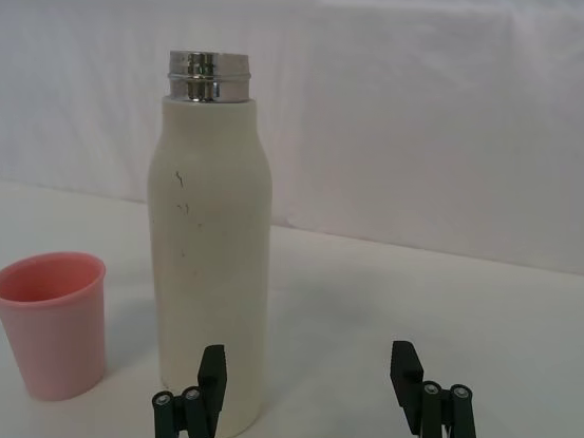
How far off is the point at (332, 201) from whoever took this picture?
about 547 millimetres
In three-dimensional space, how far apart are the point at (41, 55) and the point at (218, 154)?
about 533 millimetres
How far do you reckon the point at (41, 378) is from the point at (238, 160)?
about 201 millimetres
